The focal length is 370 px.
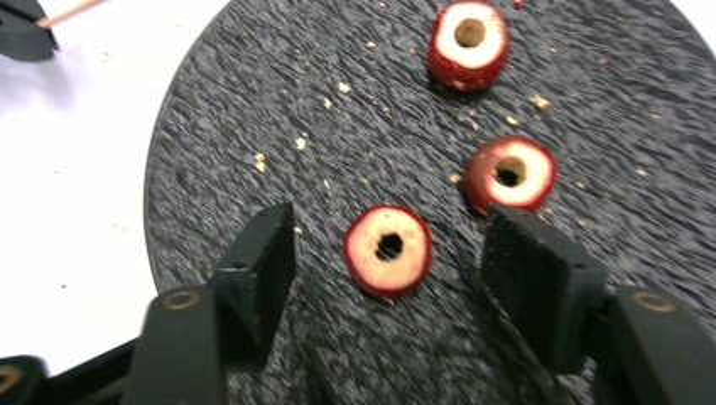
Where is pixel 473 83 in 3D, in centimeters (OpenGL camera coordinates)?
(4.3, 4.4, -13.5)

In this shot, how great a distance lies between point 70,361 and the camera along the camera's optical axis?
0.509ft

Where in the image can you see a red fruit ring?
(389, 250)

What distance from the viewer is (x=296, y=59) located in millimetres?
154

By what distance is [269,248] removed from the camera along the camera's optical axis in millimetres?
79

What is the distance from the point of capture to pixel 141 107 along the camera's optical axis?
0.18 m

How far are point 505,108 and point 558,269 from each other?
0.09m

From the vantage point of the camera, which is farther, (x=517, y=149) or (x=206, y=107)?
(x=206, y=107)

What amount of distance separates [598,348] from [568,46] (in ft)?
0.39

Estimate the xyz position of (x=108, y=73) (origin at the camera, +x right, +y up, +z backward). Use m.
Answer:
(-0.125, 0.065, -0.183)

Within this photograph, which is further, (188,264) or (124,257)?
(124,257)

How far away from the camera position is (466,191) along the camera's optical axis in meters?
0.13

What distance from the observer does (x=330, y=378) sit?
0.12 meters

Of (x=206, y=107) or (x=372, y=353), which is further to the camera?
(x=206, y=107)

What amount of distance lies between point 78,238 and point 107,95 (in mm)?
71

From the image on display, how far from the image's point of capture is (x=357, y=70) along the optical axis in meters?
0.15

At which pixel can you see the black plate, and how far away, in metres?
(254, 108), 0.152 metres

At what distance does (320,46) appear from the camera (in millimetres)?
155

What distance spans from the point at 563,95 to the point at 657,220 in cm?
5.4
